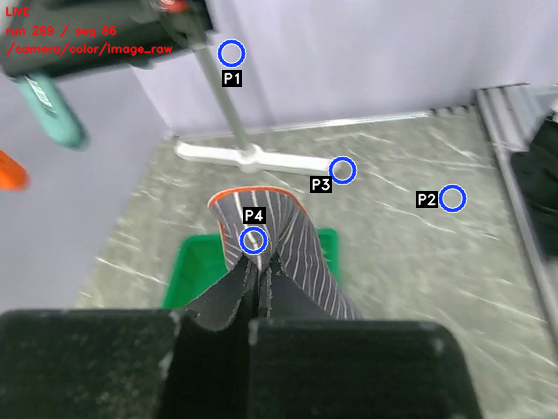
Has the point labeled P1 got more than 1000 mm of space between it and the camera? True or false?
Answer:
false
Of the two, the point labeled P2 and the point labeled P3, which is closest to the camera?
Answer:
the point labeled P2
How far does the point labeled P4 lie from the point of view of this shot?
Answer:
122 mm
